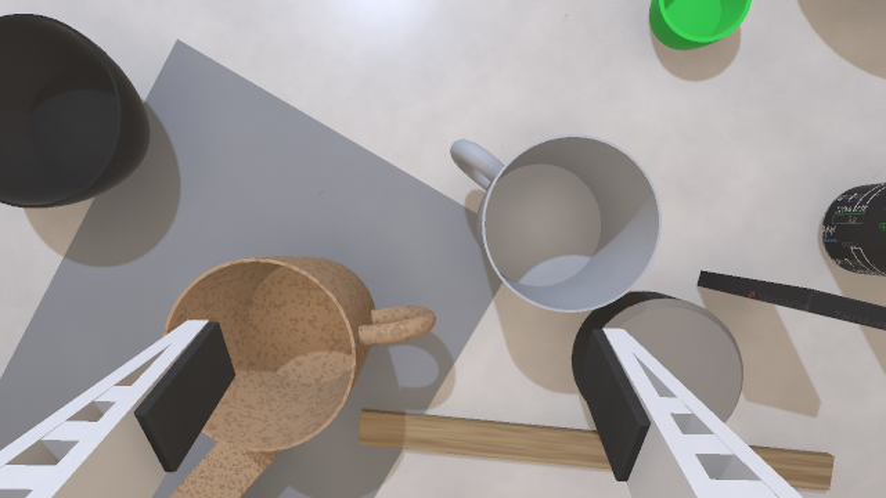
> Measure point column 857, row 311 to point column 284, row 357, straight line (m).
0.288
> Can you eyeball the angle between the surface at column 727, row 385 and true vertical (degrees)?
90
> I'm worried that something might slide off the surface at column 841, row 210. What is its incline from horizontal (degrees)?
90
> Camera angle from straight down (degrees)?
3
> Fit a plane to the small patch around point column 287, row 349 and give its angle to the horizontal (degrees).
0
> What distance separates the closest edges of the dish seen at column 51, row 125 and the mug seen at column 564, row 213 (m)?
0.172
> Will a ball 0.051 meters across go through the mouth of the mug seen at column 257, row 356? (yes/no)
Yes.
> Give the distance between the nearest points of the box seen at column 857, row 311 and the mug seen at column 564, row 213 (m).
0.064
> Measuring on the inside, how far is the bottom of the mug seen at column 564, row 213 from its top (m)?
0.065
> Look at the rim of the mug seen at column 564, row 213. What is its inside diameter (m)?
0.076
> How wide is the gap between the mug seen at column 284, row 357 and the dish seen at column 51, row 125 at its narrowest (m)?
0.087
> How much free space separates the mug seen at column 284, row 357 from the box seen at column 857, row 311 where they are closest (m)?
0.159
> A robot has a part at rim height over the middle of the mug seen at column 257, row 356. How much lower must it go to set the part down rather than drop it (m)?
0.066
